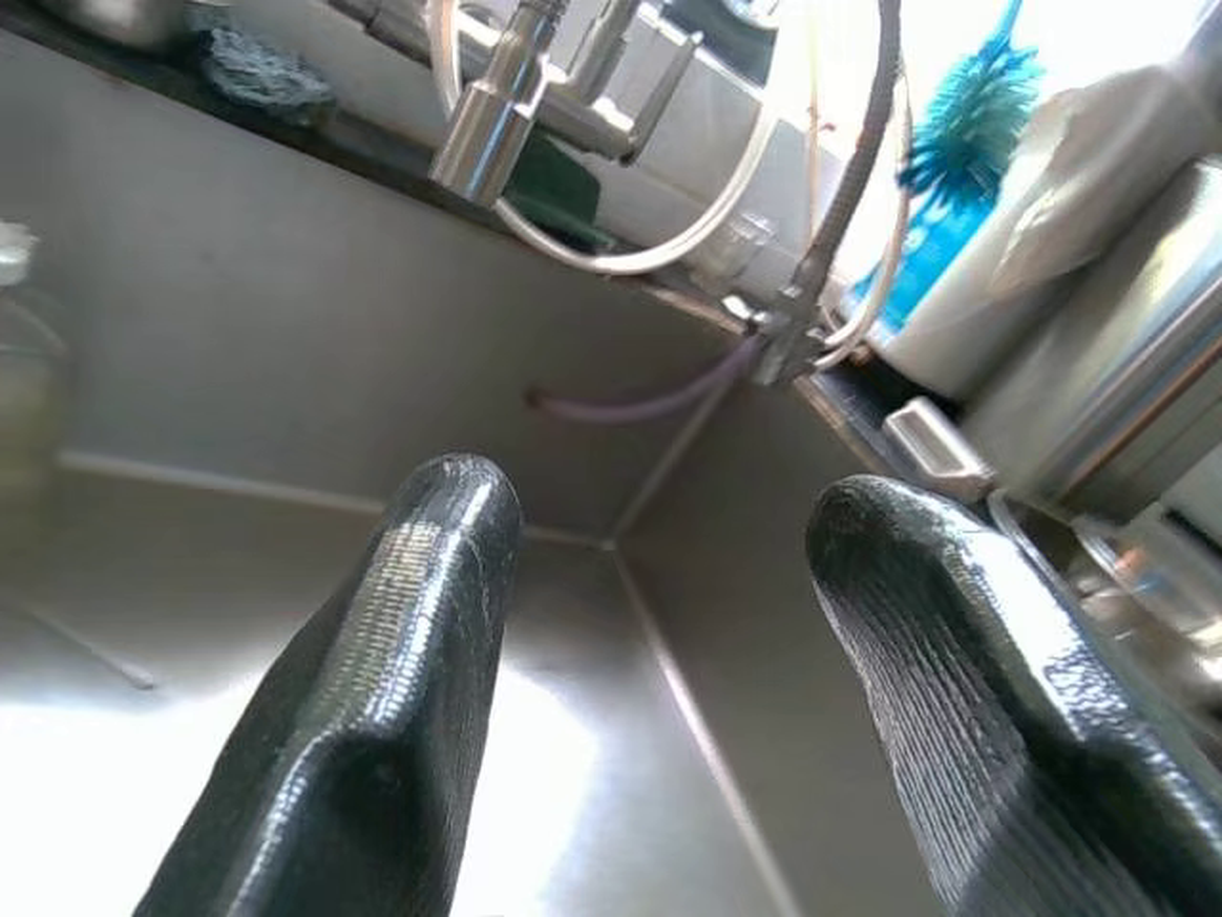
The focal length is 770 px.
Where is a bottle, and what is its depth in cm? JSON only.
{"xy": [31, 344], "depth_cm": 32.2}
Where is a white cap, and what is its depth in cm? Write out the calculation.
Pixel: (20, 243)
Opposite edges: (19, 224), (19, 283)
Span in pixels = 283 − 224 = 59 px
Actual span ≈ 2.4 cm
Depth = focal length × actual span ÷ span in pixels = 770 × 2.4 ÷ 59 = 31.3 cm
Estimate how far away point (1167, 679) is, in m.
0.366
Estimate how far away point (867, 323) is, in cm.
47.1
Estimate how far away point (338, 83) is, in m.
0.394
